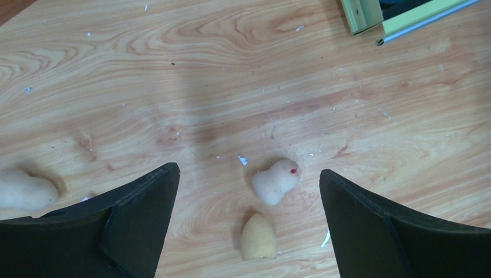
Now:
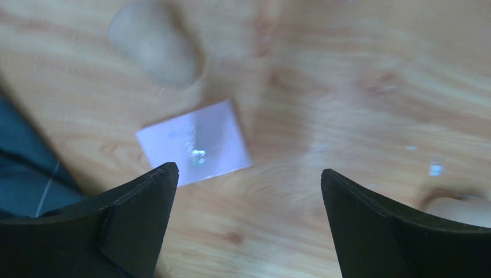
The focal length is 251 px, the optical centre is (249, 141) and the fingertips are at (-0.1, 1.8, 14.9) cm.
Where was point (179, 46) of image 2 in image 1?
[33, 183]
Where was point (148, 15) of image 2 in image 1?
[3, 177]
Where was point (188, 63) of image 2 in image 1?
[42, 190]
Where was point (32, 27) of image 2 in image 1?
out of view
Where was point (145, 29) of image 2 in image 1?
[3, 186]
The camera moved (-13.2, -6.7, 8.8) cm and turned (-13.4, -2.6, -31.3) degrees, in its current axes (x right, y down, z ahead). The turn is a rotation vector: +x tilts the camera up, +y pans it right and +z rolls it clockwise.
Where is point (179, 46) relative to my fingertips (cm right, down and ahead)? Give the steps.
In image 1: (33, 183)
Lens distortion: small
Without the rotation = (33, 183) rotated by (13.4, 2.6, 31.3) degrees = (68, 11)
Shift in x = 68 − 179 = -111 px
Pixels from centre = 68 − 249 = -181 px
Depth = (focal length × move right − pixels from centre × move ahead) / shift = (251 × (-13.2) − (-181) × 8.8) / (-111) = (-3313.2 − (-1592.8)) / (-111) = -1720.4 / (-111) = 15.5 cm
Right of the camera = (x − centre x) × depth / focal length = (179 − 249) × 15.5 / 251 = -4.3 cm
Down from the camera = (y − centre y) × depth / focal length = (46 − 141) × 15.5 / 251 = -5.9 cm
From the fingertips = (right, down, depth) − fingertips = (-4.3, -5.9, 15.5) − (-0.1, 1.8, 14.9) = (-4.2, -7.7, 0.6) cm
Is that point where the fingertips would close? no
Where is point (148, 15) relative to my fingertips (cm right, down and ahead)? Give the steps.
In image 1: (3, 177)
Lens distortion: small
Without the rotation = (3, 177) rotated by (13.4, 2.6, 31.3) degrees = (44, -11)
Shift in x = 44 − 148 = -104 px
Pixels from centre = 44 − 249 = -205 px
Depth = (focal length × move right − pixels from centre × move ahead) / shift = (251 × (-13.2) − (-205) × 8.8) / (-104) = (-3313.2 − (-1804)) / (-104) = -1509.2 / (-104) = 14.5 cm
Right of the camera = (x − centre x) × depth / focal length = (148 − 249) × 14.5 / 251 = -5.8 cm
Down from the camera = (y − centre y) × depth / focal length = (15 − 141) × 14.5 / 251 = -7.3 cm
From the fingertips = (right, down, depth) − fingertips = (-5.8, -7.3, 14.5) − (-0.1, 1.8, 14.9) = (-5.7, -9.1, -0.4) cm
Is that point where the fingertips would close? no
